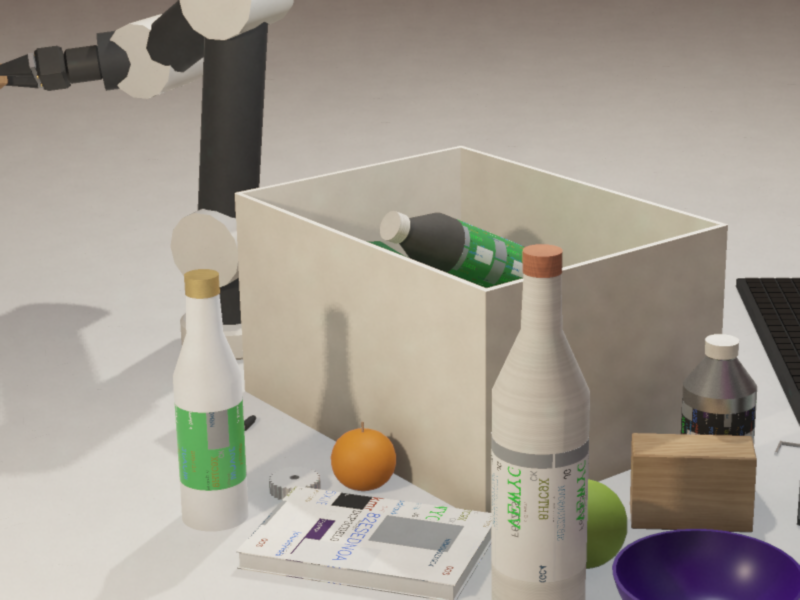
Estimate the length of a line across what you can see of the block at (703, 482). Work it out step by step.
Physical span ≈ 10.8 cm
Edge pixels: (630, 480), (755, 484)
Apparent span = √((755 − 630)² + (484 − 480)²) = 125 px
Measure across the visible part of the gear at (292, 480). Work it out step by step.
Physical span ≈ 4.9 cm
Edge pixels: (269, 487), (319, 474)
Apparent span = √((319 − 269)² + (487 − 474)²) = 52 px
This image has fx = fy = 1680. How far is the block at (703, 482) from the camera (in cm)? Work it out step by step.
Distance = focal length × physical span / apparent span = 1680 × 10.8 / 125 = 145.2 cm
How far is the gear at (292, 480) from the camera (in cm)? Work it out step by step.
Distance = focal length × physical span / apparent span = 1680 × 4.9 / 52 = 158.3 cm
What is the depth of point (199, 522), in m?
1.494
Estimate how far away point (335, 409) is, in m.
1.661
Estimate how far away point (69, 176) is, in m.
2.642
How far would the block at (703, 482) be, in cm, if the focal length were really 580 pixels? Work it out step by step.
Distance = focal length × physical span / apparent span = 580 × 10.8 / 125 = 50.1 cm
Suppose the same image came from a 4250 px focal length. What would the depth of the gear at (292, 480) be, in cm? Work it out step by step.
Distance = focal length × physical span / apparent span = 4250 × 4.9 / 52 = 400.5 cm
